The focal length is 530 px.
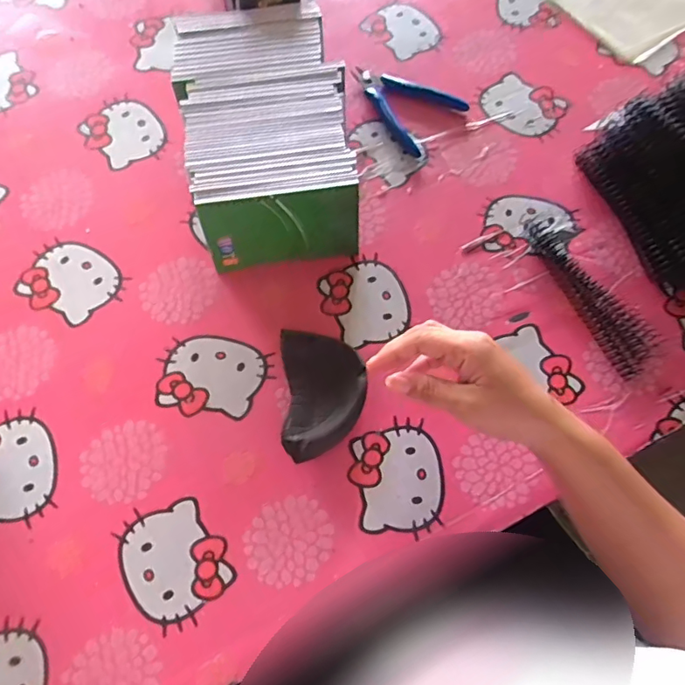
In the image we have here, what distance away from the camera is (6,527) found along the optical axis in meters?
0.402

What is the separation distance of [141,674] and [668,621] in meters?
0.358

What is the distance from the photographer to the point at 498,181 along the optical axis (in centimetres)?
51.5

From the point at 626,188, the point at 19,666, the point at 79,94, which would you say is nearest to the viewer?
the point at 19,666

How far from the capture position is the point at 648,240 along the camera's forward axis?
0.480 meters

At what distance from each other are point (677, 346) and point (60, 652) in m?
0.545

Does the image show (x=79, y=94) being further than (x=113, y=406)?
Yes

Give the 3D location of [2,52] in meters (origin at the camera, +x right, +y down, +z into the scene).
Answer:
(-0.363, -0.309, 0.565)

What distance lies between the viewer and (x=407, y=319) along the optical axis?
46.6 cm

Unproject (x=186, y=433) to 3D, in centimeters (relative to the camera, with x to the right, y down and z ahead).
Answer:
(-12.6, 7.4, 42.9)

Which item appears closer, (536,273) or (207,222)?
(207,222)

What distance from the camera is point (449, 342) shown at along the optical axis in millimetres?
353

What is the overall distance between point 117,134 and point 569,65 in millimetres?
475

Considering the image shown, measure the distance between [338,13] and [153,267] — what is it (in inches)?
14.15

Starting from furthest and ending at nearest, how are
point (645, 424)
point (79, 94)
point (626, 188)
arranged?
point (79, 94) → point (626, 188) → point (645, 424)

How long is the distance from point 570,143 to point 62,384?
52.3cm

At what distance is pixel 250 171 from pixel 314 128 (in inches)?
2.57

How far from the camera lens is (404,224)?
0.501 m

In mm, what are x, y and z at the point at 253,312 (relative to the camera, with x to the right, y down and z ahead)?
(-78, -26, 463)

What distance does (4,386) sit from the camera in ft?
1.435

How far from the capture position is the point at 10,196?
19.74 inches

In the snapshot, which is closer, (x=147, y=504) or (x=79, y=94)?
(x=147, y=504)

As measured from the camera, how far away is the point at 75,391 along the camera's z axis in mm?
438
